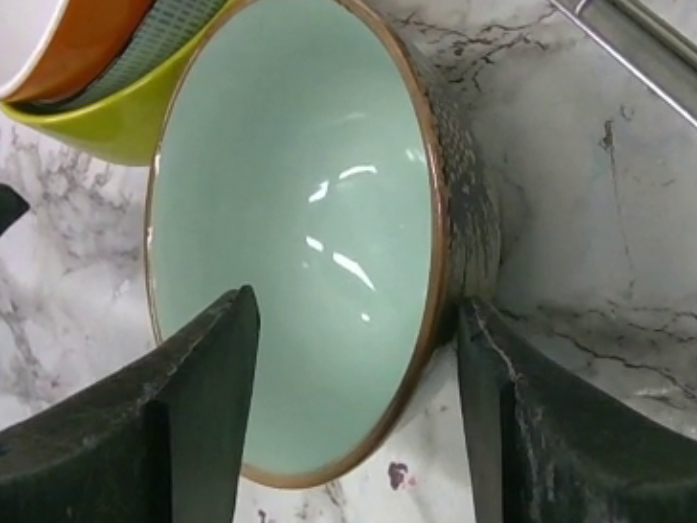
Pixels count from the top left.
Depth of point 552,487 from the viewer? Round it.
about 7cm

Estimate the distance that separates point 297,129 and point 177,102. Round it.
about 3cm

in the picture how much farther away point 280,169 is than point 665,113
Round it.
about 5cm

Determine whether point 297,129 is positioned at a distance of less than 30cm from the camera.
yes

